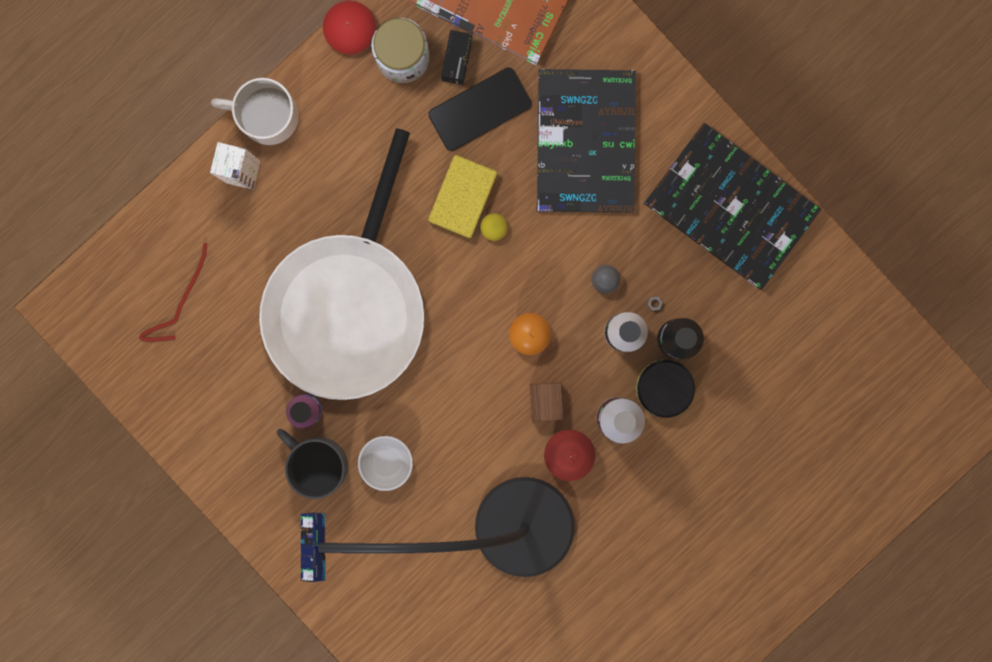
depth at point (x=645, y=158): 3.40m
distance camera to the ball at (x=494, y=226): 3.36m
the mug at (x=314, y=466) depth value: 3.39m
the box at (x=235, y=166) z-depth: 3.19m
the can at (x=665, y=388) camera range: 3.36m
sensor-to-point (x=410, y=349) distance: 3.36m
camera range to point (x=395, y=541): 3.40m
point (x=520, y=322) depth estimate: 3.35m
